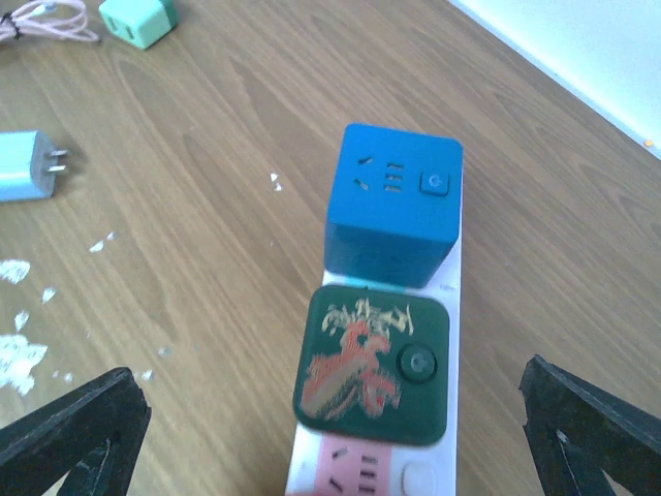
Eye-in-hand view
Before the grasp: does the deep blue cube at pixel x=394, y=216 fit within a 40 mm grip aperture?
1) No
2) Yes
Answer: 1) No
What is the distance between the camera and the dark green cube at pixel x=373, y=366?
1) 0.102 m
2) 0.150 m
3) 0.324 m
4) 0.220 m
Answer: 2) 0.150 m
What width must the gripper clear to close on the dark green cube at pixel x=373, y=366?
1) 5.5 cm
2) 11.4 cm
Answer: 1) 5.5 cm
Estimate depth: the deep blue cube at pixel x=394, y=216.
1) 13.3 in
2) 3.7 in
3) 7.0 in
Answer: 3) 7.0 in
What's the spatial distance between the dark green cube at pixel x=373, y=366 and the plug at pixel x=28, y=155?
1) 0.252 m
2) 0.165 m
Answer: 1) 0.252 m
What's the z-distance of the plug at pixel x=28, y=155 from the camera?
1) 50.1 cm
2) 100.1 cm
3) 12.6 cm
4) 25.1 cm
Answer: 4) 25.1 cm
